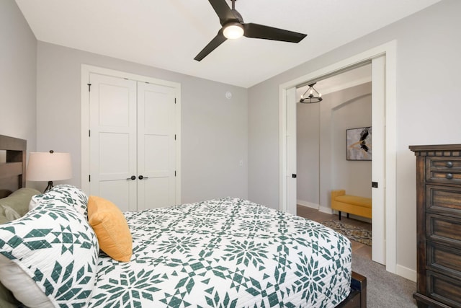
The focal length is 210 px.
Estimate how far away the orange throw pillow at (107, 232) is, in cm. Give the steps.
Edges: (97, 196), (124, 262)
Actual size ≈ 39.5 cm
Apparent size = √((124 − 97)² + (262 − 196)²) = 71 px
Depth = focal length × actual size ÷ apparent size = 210 × 39.5 ÷ 71 = 116.8 cm
